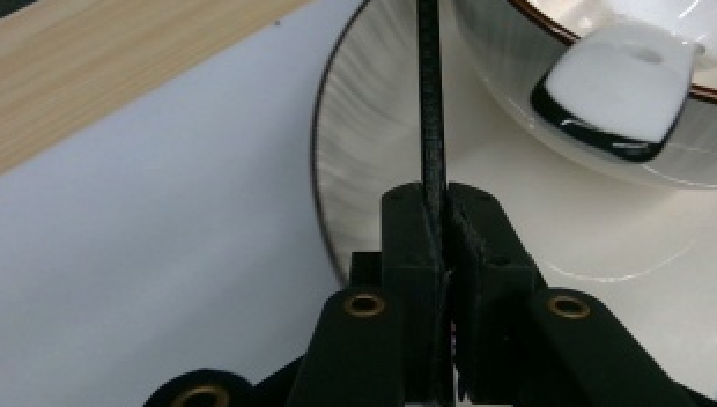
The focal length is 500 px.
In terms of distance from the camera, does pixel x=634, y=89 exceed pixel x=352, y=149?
nope
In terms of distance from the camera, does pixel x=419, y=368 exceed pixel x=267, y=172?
nope
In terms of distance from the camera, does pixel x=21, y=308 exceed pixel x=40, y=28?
nope
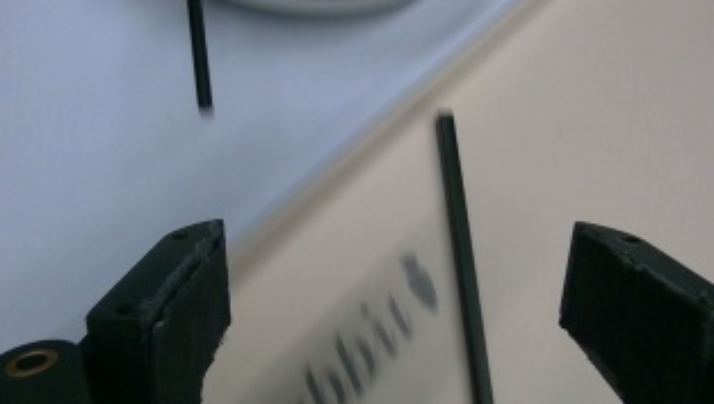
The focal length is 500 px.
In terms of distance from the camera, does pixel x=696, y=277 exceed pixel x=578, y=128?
nope
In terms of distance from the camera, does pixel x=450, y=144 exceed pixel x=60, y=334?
yep
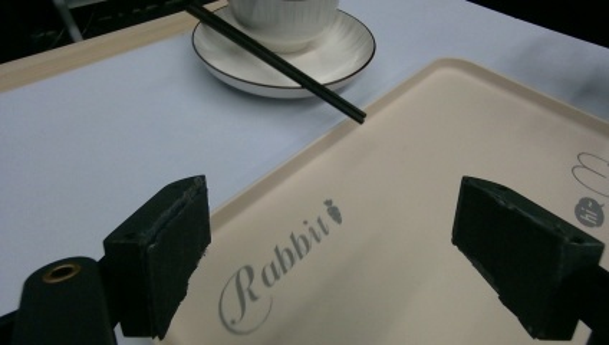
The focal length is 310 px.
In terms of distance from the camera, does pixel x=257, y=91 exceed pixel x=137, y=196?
yep
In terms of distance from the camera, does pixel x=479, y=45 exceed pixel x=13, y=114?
yep
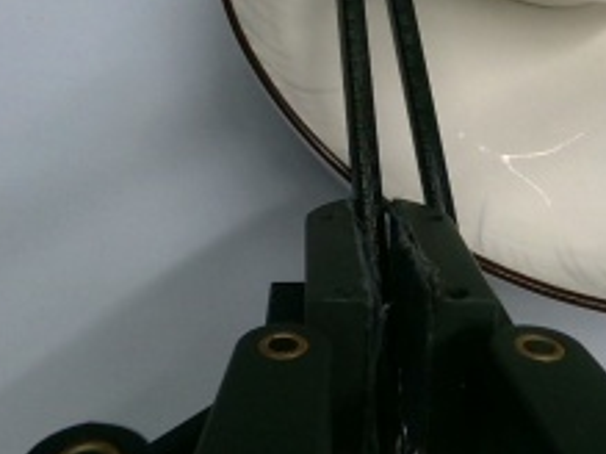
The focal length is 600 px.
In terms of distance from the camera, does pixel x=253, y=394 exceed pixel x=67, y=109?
nope
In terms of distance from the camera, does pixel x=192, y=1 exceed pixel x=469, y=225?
yep
